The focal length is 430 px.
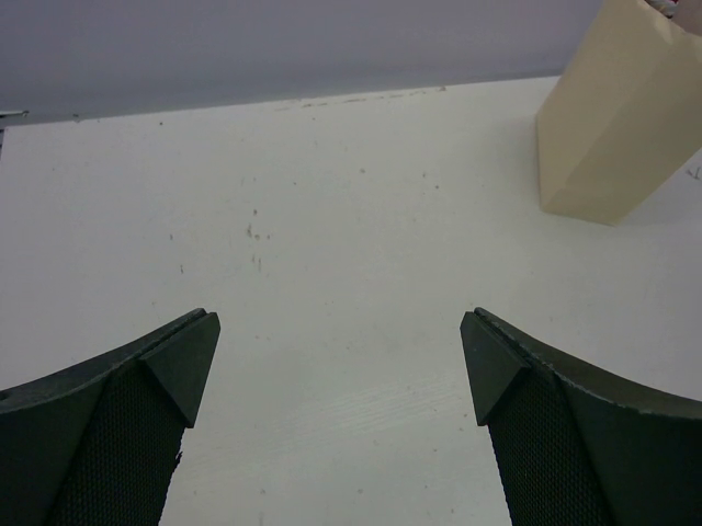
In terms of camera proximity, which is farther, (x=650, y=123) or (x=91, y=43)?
(x=91, y=43)

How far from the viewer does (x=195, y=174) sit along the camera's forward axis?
1.894 ft

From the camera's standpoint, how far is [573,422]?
0.083 meters

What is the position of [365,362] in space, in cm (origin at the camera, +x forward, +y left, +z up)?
(47.8, -0.8, -10.7)

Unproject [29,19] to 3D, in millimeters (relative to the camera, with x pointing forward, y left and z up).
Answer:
(517, 401, 302)

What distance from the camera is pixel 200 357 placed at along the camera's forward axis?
5.41 inches

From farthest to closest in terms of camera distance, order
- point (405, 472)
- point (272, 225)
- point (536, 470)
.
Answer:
point (272, 225), point (405, 472), point (536, 470)

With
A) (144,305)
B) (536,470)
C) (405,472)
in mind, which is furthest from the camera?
(144,305)

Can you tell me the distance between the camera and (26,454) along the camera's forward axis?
0.219 feet

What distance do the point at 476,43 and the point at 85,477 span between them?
31.57 inches

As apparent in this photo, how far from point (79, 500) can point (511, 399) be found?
9.9 cm

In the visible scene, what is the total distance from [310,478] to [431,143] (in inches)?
19.22

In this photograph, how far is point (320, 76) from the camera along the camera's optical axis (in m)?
0.687

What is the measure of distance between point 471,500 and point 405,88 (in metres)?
0.610

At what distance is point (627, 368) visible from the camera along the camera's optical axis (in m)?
0.507

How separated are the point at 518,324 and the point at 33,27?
70.1 centimetres

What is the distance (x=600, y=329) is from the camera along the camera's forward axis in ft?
1.739

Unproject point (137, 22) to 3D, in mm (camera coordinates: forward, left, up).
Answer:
(550, 287, 318)

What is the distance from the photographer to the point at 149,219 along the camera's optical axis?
0.536m

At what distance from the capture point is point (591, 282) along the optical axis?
22.14 inches

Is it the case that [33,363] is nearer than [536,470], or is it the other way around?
[536,470]

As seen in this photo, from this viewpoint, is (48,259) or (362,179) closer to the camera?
(48,259)

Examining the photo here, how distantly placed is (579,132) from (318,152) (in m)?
0.347
